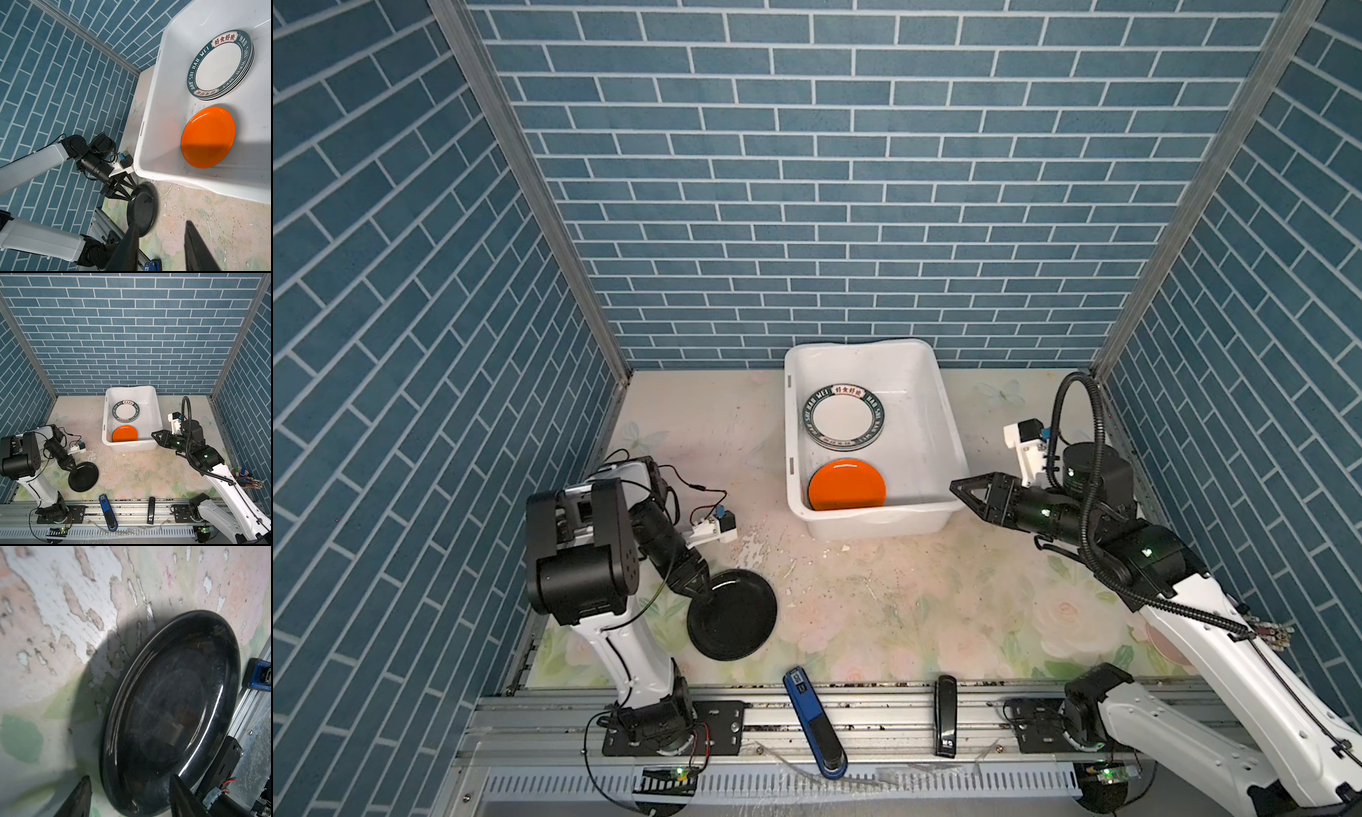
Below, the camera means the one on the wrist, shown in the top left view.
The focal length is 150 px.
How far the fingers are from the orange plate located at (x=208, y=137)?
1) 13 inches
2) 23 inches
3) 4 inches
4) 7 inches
1
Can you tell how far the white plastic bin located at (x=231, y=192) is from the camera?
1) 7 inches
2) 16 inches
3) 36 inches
1
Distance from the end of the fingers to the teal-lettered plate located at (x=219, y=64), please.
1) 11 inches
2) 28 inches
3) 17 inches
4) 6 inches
3
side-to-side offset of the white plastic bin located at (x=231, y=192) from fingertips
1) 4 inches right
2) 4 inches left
1
